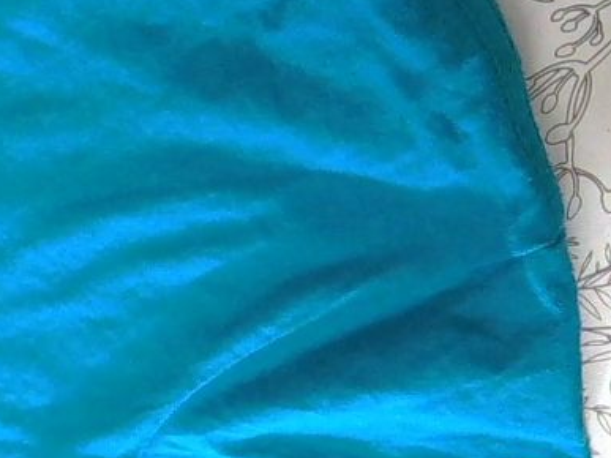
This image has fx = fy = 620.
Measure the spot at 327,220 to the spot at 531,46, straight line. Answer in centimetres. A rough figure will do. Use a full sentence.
A string stretched from the spot at 327,220 to the spot at 531,46 would measure 6 centimetres.
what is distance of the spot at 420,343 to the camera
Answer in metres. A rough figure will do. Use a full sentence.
The camera is separated from the spot at 420,343 by 0.16 metres.
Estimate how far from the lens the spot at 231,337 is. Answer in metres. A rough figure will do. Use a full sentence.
The distance from the camera to the spot at 231,337 is 0.18 metres.
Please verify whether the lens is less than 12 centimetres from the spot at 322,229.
No
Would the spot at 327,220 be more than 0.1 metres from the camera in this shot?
Yes
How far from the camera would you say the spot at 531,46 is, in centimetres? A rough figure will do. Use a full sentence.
Looking through the camera, the spot at 531,46 is about 14 centimetres away.
